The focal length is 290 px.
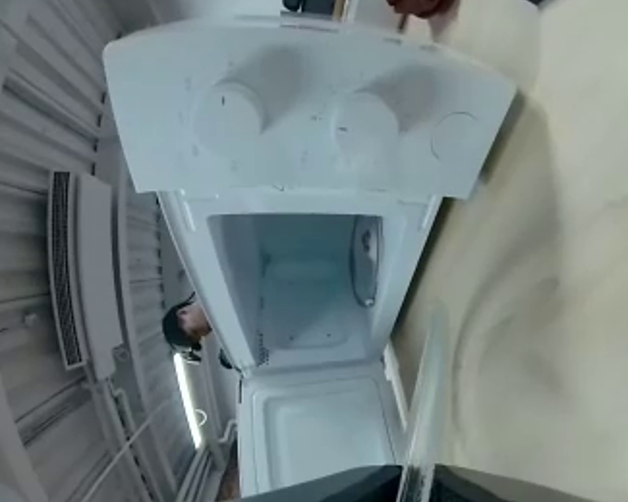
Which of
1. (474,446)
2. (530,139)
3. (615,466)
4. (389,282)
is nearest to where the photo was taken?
(615,466)

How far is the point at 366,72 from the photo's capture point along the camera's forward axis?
0.517 feet

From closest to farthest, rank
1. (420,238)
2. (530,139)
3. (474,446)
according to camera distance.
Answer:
(530,139)
(474,446)
(420,238)

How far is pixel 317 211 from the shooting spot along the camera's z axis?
0.866 ft

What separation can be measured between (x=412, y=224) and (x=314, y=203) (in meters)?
0.097

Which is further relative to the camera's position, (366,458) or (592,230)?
(366,458)

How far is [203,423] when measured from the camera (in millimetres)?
3593

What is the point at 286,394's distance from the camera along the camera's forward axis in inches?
16.59

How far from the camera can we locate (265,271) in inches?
23.97

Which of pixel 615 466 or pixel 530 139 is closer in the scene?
pixel 615 466

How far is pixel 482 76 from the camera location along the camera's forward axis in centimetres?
15.4

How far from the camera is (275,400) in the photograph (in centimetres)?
41.6

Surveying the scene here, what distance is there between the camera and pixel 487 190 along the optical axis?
0.213 meters

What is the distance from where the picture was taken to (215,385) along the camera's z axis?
4.150 meters

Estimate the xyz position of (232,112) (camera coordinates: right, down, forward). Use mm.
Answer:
(-45, -73, 161)

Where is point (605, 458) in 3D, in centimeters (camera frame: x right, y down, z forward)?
(14.6, 10.4, 7.3)

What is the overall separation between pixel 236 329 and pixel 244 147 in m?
0.250

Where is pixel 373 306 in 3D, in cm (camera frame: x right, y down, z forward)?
(8.4, 7.8, 40.9)

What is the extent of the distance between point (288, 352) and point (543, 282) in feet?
1.323

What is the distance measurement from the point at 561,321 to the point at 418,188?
0.140m

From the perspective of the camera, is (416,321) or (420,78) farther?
(416,321)

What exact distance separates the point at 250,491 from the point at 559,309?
42.6cm

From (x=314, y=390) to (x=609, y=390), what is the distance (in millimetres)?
404
